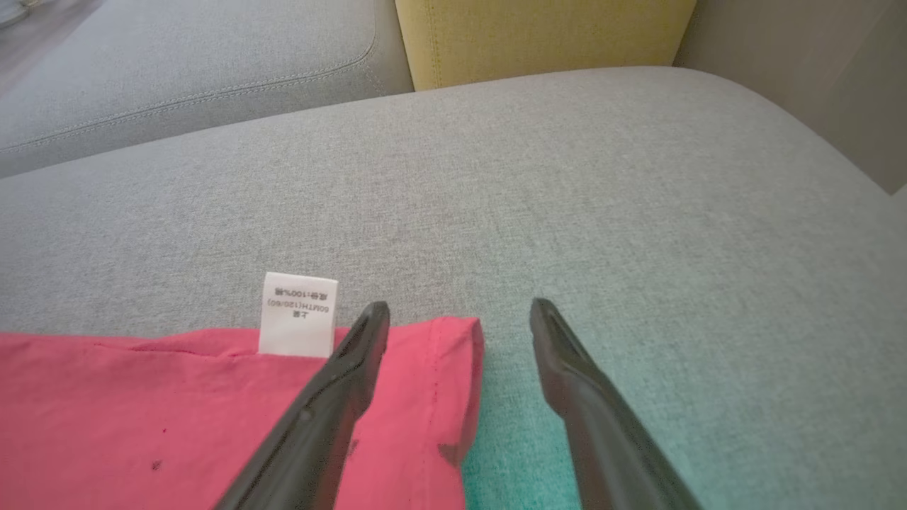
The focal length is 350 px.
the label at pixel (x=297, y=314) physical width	0.026 meters
